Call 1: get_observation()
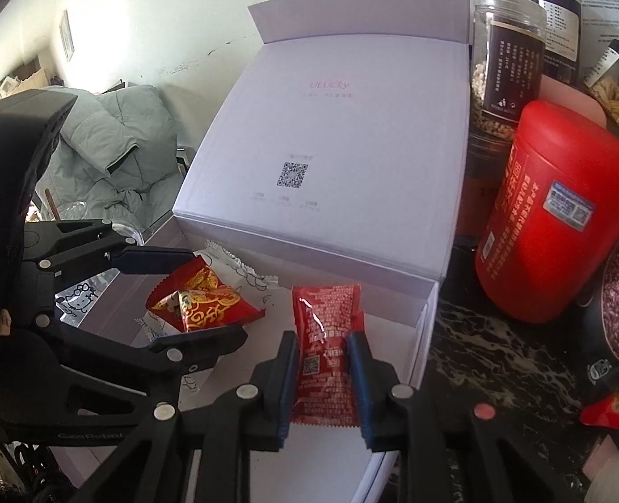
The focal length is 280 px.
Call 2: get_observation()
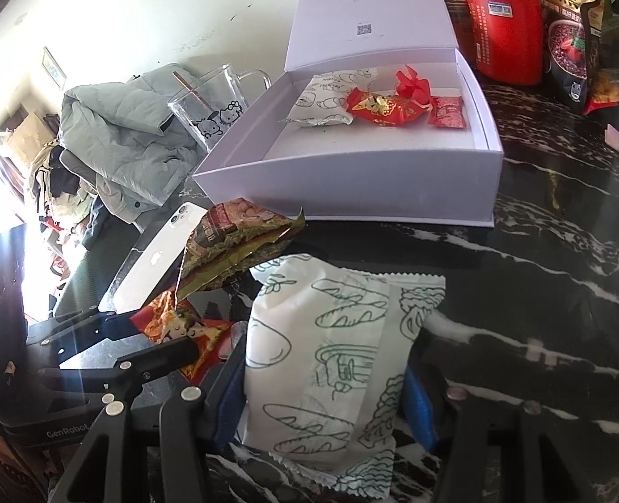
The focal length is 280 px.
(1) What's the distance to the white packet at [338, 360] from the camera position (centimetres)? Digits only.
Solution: 8.7
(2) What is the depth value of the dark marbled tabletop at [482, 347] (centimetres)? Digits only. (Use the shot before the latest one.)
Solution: 16.2
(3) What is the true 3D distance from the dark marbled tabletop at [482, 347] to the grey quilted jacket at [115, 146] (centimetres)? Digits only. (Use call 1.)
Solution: 80.6
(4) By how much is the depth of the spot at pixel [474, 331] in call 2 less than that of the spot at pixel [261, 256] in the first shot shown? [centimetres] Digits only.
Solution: 8.0
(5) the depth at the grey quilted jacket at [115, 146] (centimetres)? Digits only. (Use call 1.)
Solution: 53.8
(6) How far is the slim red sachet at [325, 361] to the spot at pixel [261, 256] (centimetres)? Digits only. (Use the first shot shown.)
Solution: 10.8
